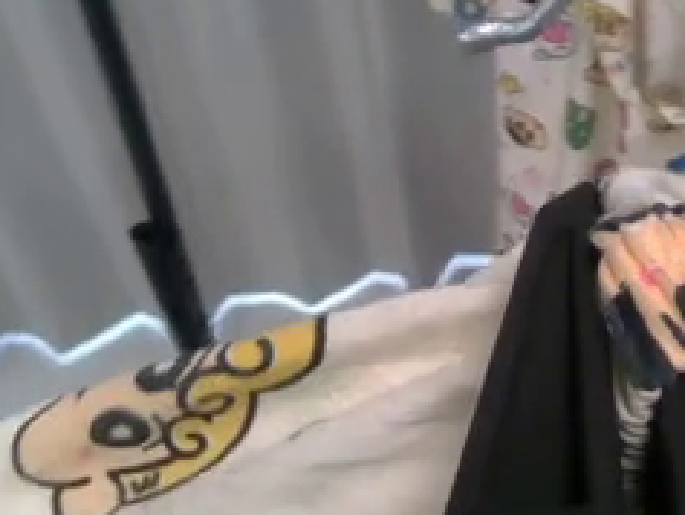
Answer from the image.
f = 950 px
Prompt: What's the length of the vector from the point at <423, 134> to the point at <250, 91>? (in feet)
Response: approximately 0.9 feet

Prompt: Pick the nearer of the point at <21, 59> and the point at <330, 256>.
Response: the point at <21, 59>

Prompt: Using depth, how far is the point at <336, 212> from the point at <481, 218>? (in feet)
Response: approximately 0.8 feet

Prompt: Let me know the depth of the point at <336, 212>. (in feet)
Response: approximately 5.1 feet

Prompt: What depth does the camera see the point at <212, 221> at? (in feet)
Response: approximately 5.1 feet

